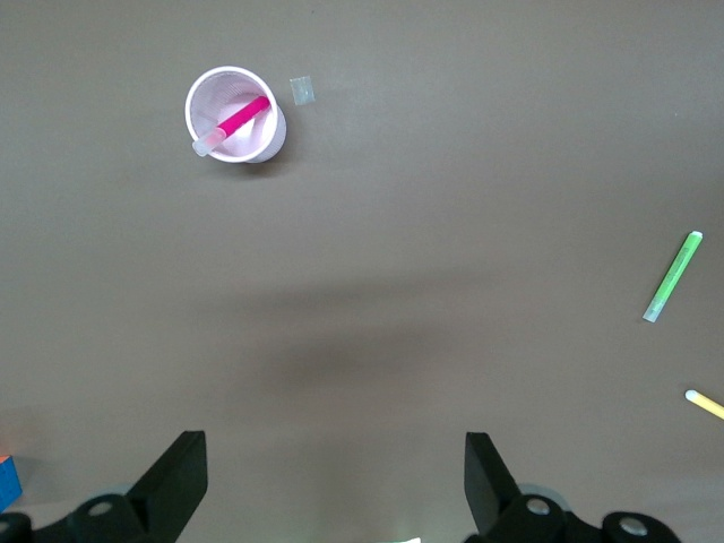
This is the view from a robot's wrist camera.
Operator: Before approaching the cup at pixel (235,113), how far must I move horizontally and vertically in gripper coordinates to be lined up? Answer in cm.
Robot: 12.9 centimeters left; 20.9 centimeters up
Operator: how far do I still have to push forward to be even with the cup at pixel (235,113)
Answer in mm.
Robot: 321 millimeters
